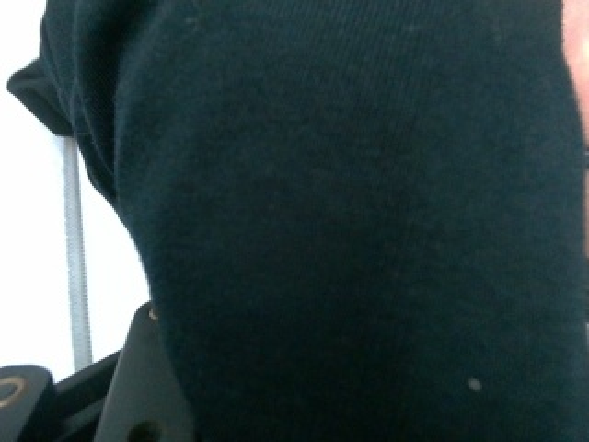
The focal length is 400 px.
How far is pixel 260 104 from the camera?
0.197 ft

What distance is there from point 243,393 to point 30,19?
281 mm

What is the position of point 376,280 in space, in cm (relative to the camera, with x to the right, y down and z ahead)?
(1.2, 0.9, 5.8)

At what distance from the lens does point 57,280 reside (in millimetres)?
220

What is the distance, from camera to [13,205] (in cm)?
21.3

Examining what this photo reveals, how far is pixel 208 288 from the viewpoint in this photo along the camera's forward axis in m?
0.061

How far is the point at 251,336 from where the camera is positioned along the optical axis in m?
0.060

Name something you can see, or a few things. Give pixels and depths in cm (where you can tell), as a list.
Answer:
- garment [343,205]: 5.9 cm
- grey cord [70,242]

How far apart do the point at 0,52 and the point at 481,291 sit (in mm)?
283

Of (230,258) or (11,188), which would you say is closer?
(230,258)

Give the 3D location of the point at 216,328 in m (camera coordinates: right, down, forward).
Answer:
(-0.012, 0.017, 0.061)

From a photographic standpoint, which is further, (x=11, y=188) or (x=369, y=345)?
(x=11, y=188)

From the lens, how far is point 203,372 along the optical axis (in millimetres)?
62

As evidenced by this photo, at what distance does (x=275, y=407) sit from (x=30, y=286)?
0.208m

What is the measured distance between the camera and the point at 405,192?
57 mm

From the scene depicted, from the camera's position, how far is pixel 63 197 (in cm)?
22.9
